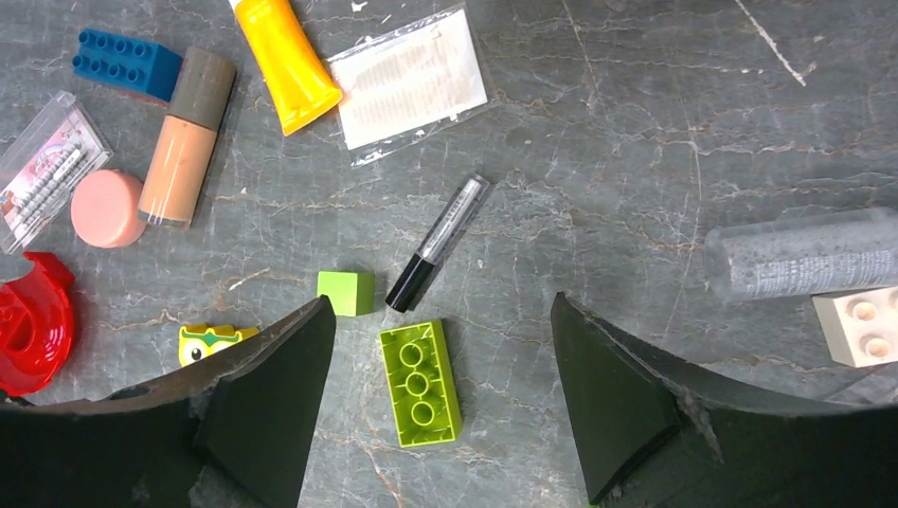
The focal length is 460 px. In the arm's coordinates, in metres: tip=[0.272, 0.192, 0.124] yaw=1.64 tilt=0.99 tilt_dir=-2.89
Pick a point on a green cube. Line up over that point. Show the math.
Green cube: pixel (347, 286)
Going straight down, the gripper lands at: (495, 299)
Error right in the picture ≈ -0.080 m
Error up in the picture ≈ 0.008 m
Picture right, in the arm's axes = (cos(yaw), sin(yaw)) = (cos(1.64), sin(1.64)) = (-0.069, 0.998)
Picture up, in the arm's axes = (-sin(yaw), cos(yaw)) = (-0.998, -0.069)
Move = error right · picture right + error up · picture up = -0.080 · (-0.069, 0.998) + 0.008 · (-0.998, -0.069) = (-0.002, -0.080) m
Target = tip + move = (0.272, 0.192) + (-0.002, -0.080) = (0.270, 0.112) m
Length of the move = √((-0.002)² + (-0.080)²) = 0.080 m
Lined up before the move (within 0.02 m)? 0.080 ≥ 0.02, so no
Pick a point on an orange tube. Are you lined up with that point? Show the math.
Orange tube: pixel (307, 94)
Going straight down, the gripper lands at: (495, 299)
Error right in the picture ≈ -0.115 m
Error up in the picture ≈ 0.126 m
Picture right, in the arm's axes = (cos(yaw), sin(yaw)) = (cos(1.64), sin(1.64)) = (-0.069, 0.998)
Picture up, in the arm's axes = (-sin(yaw), cos(yaw)) = (-0.998, -0.069)
Move = error right · picture right + error up · picture up = -0.115 · (-0.069, 0.998) + 0.126 · (-0.998, -0.069) = (-0.118, -0.123) m
Target = tip + move = (0.272, 0.192) + (-0.118, -0.123) = (0.154, 0.069) m
Length of the move = √((-0.118)² + (-0.123)²) = 0.170 m
Lined up (within 0.02 m)? 0.170 ≥ 0.02, so no
